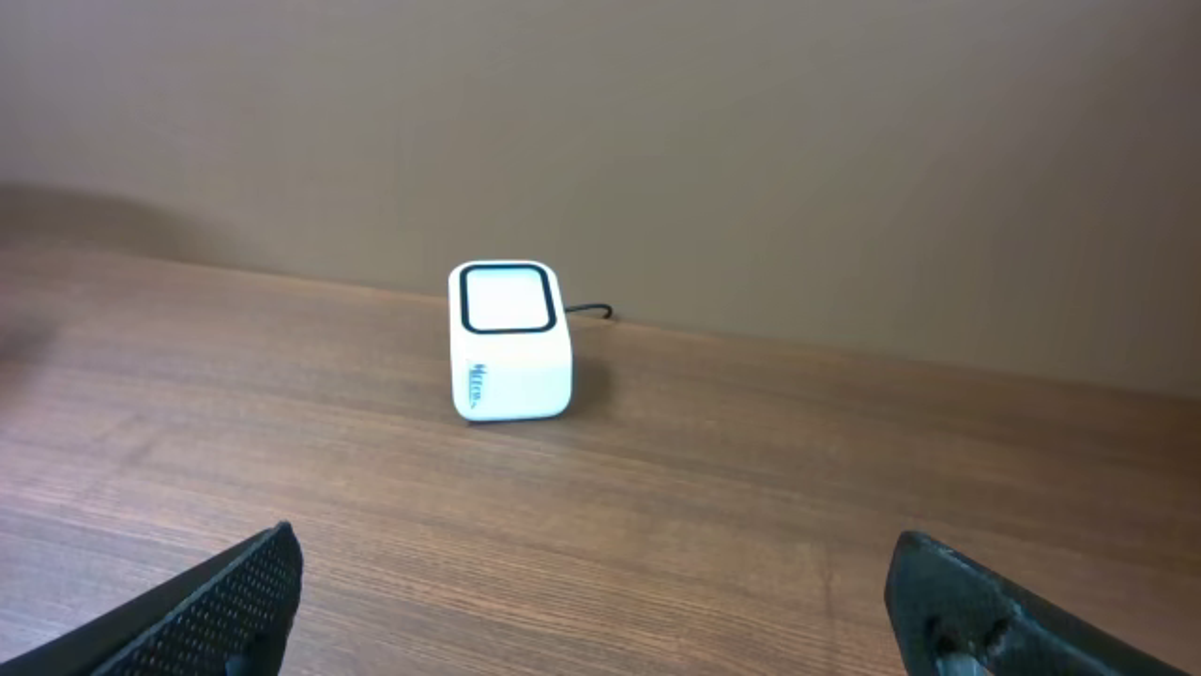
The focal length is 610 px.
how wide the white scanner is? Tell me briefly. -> roughly 0.088 metres
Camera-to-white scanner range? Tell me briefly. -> Roughly 0.449 metres.
